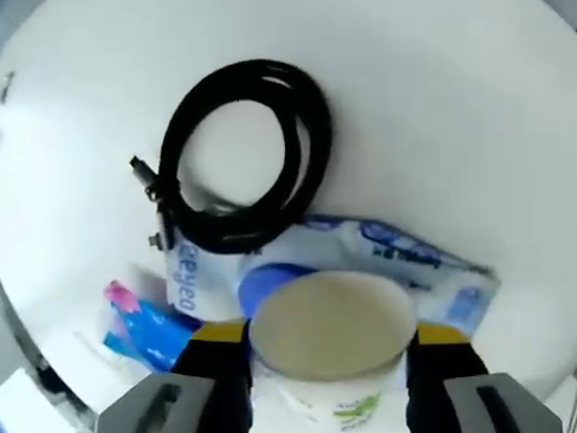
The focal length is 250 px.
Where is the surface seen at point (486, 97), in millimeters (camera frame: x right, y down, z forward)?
(115, -72, 102)

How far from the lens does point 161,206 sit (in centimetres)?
13.5

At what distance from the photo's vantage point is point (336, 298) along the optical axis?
10.5cm

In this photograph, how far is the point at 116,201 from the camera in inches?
6.85

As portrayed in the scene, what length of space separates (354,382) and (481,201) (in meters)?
0.12

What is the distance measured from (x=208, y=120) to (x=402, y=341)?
5.98 inches

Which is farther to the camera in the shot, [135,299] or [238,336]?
[135,299]

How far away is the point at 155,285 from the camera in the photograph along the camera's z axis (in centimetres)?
18.3

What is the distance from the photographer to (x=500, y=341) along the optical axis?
134mm

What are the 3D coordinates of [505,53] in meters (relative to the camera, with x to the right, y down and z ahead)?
(0.136, -0.108, 0.089)

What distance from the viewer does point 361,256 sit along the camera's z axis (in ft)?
0.45

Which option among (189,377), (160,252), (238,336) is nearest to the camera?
(189,377)

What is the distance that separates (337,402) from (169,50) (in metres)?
0.23

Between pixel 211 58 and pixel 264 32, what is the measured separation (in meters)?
0.04

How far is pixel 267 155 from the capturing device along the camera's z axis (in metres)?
0.14

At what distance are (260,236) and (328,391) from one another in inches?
3.14

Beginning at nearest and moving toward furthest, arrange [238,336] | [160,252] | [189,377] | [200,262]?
[189,377], [238,336], [200,262], [160,252]

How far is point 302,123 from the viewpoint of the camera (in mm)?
125

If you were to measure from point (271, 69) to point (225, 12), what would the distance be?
6.5cm

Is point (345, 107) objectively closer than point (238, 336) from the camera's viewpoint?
No

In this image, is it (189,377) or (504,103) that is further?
(504,103)

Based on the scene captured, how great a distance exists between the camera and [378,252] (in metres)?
0.13

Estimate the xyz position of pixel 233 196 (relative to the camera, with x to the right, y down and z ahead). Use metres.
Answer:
(-0.033, -0.012, 0.148)
